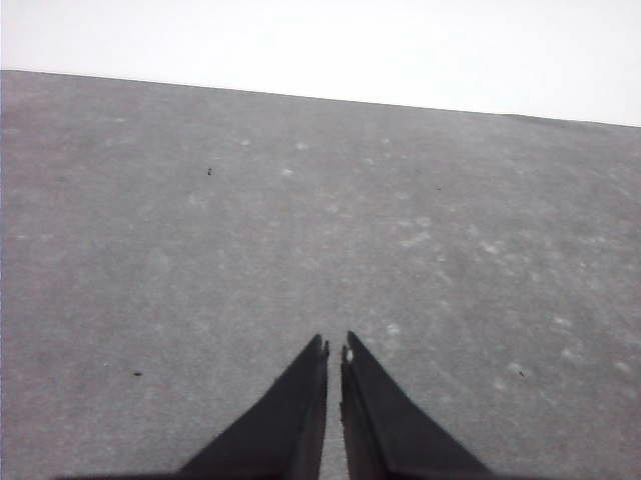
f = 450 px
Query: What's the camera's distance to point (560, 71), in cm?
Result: Approx. 69.9 centimetres.
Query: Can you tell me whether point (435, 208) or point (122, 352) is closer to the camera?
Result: Point (122, 352).
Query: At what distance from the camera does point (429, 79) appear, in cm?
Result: Approx. 69.1 centimetres.
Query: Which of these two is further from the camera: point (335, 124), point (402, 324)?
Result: Point (335, 124).
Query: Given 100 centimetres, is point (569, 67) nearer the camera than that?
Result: Yes.
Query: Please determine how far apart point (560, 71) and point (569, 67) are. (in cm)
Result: Approx. 1.4 centimetres.
